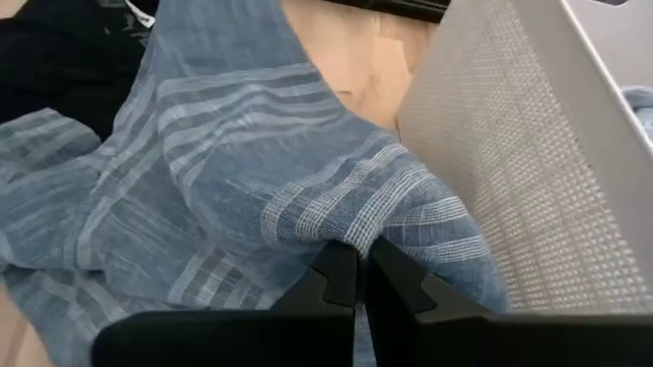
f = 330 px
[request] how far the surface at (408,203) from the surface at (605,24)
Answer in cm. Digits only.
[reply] 37.1
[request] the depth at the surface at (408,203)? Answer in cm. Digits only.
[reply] 10.7
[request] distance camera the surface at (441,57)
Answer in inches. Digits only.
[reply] 11.8
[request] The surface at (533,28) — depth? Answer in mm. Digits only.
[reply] 194
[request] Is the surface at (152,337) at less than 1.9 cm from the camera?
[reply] Nope.
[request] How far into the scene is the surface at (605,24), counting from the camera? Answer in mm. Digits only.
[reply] 325
